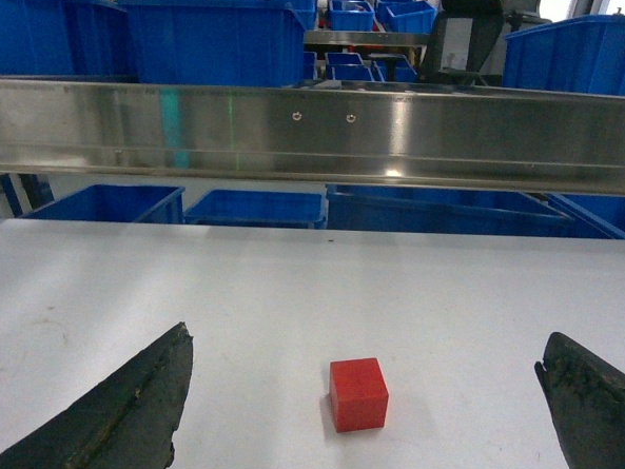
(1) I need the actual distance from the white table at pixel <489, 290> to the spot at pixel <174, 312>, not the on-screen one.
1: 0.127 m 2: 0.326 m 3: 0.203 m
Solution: 2
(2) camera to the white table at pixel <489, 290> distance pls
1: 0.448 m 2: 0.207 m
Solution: 1
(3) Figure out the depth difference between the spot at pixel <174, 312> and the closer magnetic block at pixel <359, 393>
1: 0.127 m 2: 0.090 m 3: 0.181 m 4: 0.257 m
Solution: 1
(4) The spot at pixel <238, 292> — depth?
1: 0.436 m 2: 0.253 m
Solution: 1
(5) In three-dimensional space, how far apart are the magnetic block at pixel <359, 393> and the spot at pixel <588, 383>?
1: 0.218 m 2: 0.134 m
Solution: 1
